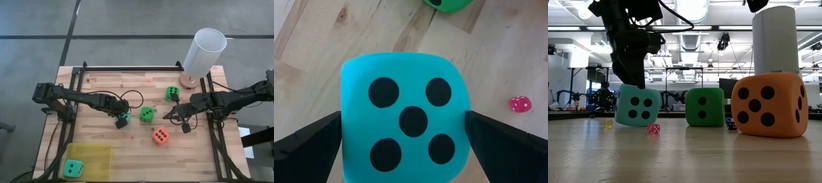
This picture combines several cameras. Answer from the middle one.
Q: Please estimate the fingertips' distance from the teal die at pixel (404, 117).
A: 1.1 cm.
